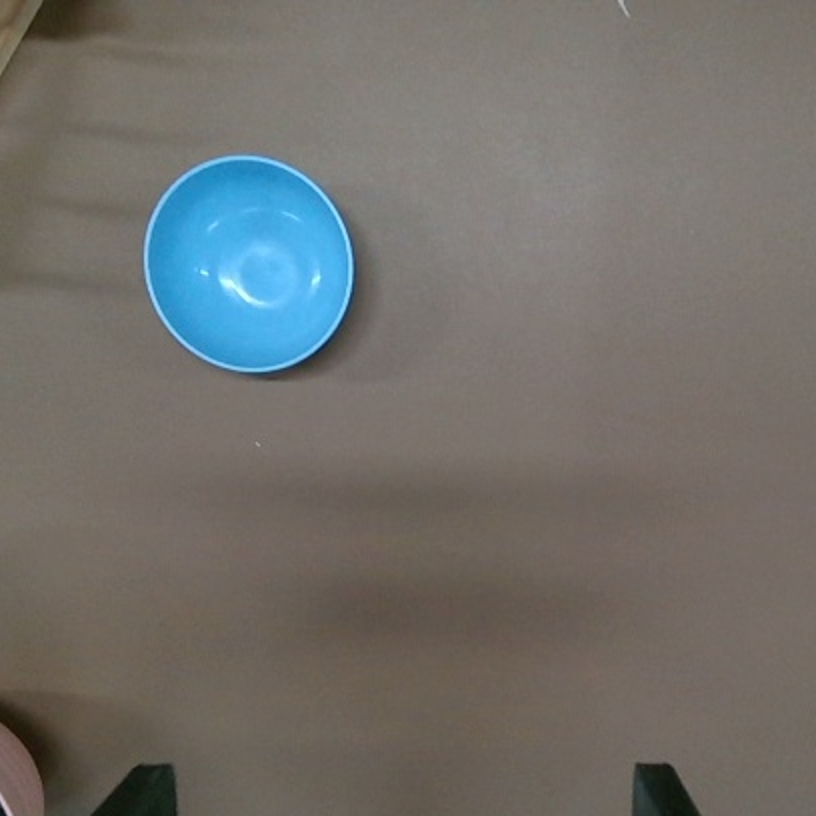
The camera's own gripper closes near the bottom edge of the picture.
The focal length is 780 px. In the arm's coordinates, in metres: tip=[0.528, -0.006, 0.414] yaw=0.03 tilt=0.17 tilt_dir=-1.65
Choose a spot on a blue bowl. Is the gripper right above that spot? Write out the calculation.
Blue bowl: pixel (247, 249)
Where the gripper would land: (452, 431)
Error right in the image ~ -0.137 m
Error up in the image ~ 0.130 m
Image right, in the arm's axes = (cos(yaw), sin(yaw)) = (cos(0.03), sin(0.03)) = (1.000, 0.030)
Image up, in the arm's axes = (-sin(yaw), cos(yaw)) = (-0.030, 1.000)
Move = error right * image right + error up * image up = -0.137 * (1.000, 0.030) + 0.130 * (-0.030, 1.000) = (-0.141, 0.126) m
Goal = tip + move = (0.528, -0.006) + (-0.141, 0.126) = (0.387, 0.120) m
Distance to move = sqrt((-0.141)**2 + 0.126**2) = 0.189 m
Lined up (within 0.02 m)? 0.189 >= 0.02, so no
